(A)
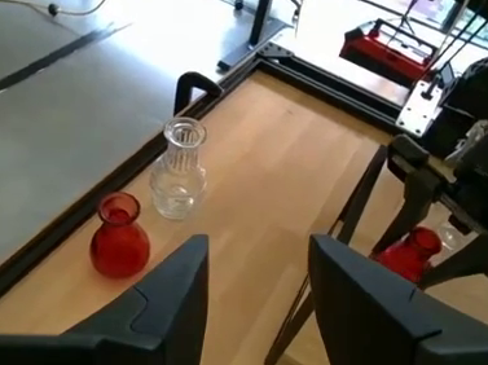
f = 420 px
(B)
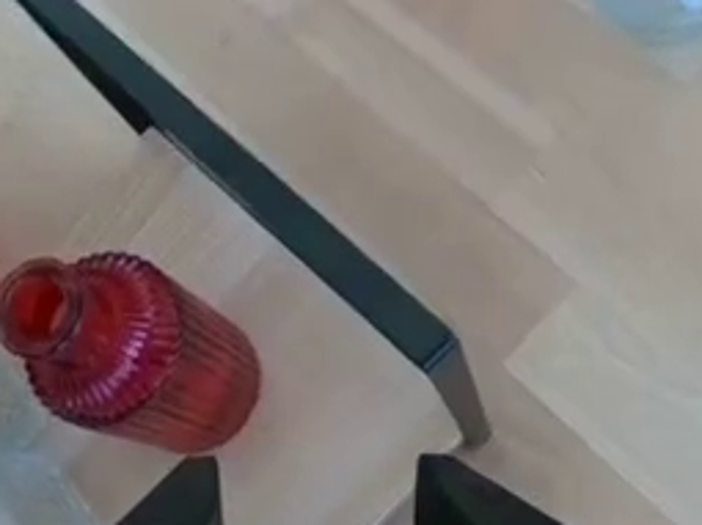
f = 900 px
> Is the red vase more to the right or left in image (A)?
left
